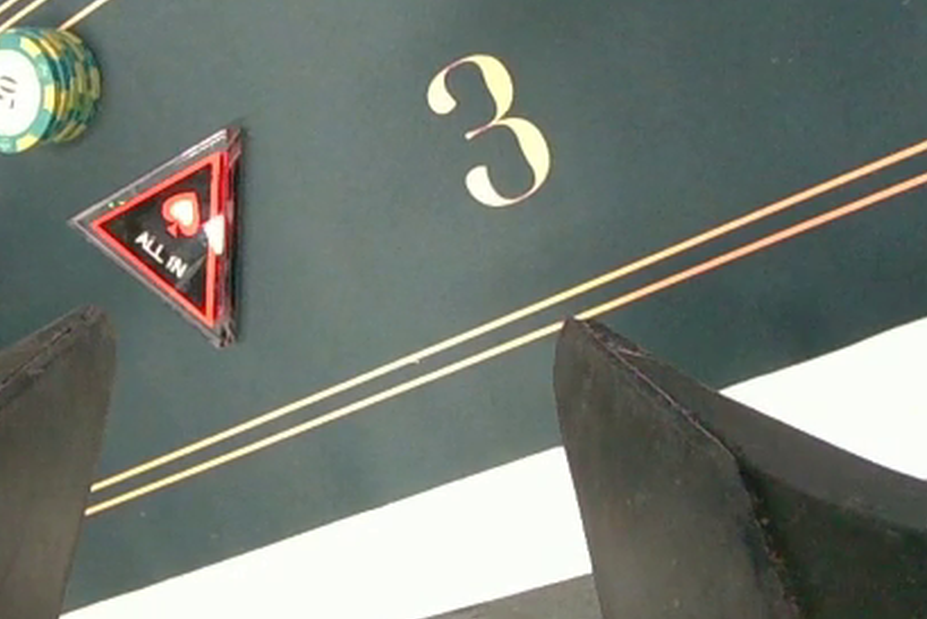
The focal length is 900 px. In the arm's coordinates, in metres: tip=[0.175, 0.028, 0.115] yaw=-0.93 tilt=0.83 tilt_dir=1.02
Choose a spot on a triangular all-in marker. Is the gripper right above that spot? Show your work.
Triangular all-in marker: at (166, 225)
Spot straight below the gripper: (494, 239)
Offset right in the image ≈ -0.107 m
Offset up in the image ≈ -0.001 m
Image right, in the arm's axes = (cos(yaw), sin(yaw)) = (cos(-0.93), sin(-0.93)) = (0.598, -0.802)
Image up, in the arm's axes = (-sin(yaw), cos(yaw)) = (0.802, 0.598)
Move = offset right × image right + offset up × image up = -0.107 × (0.598, -0.802) + (-0.001) × (0.802, 0.598) = (-0.065, 0.085) m
Target = tip + move = (0.175, 0.028) + (-0.065, 0.085) = (0.110, 0.113) m
Distance to move = √((-0.065)² + 0.085²) = 0.107 m
Lined up (within 0.02 m)? 0.107 ≥ 0.02, so no
